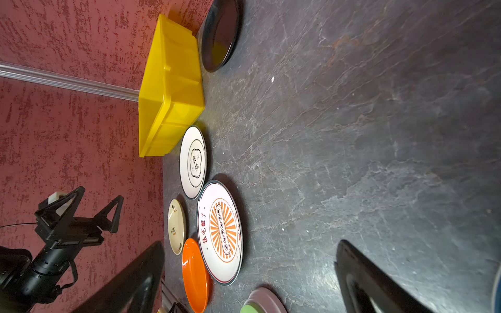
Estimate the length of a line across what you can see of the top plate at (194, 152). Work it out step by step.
Physical span ≈ 17.6 cm
Opposite edges: (193, 125), (193, 198)
Apparent span = 198 − 125 = 73 px
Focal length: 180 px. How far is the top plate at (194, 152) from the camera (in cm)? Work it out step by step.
Distance = focal length × physical span / apparent span = 180 × 17.6 / 73 = 43.4 cm
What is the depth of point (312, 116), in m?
0.210
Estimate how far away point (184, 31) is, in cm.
47.2
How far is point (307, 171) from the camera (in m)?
0.213
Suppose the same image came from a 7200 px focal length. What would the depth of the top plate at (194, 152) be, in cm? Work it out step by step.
Distance = focal length × physical span / apparent span = 7200 × 17.6 / 73 = 1735.9 cm
